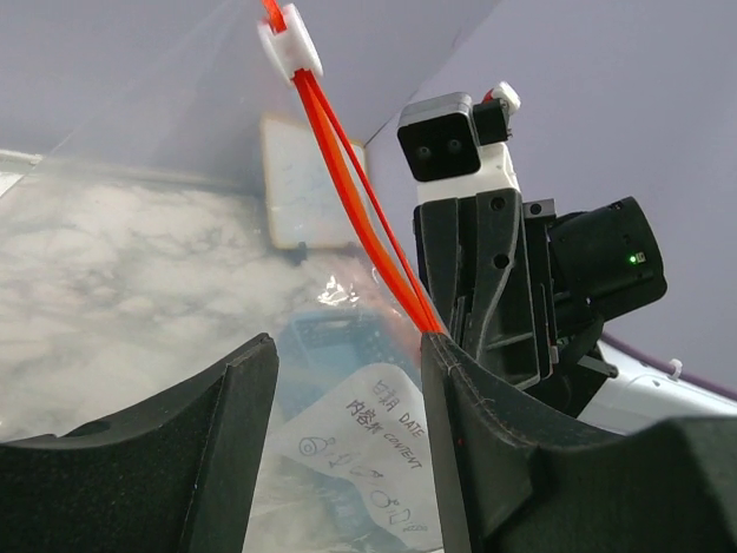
Camera-to-spot at (327, 30) range? Give it in cm. Answer: 65.5
What's the camera's distance to the spot at (216, 93)? Give it in cm. Answer: 63.8
How much farther from the viewer is the spot at (359, 72) than the spot at (296, 500)? Give it in cm. Answer: 26.3
Please tell me the depth of the spot at (453, 86) as seen from the camera. Give it in cm. Answer: 86.7
From where this photo was taken, how far away is the spot at (506, 524)? Give it in cm. Answer: 6.2
How far away from the viewer does the spot at (440, 87) sit? Give it in cm. Answer: 88.1
Based on this photo, what's the distance between the spot at (506, 524) and the spot at (359, 72)? Give it in cm. Answer: 80.2
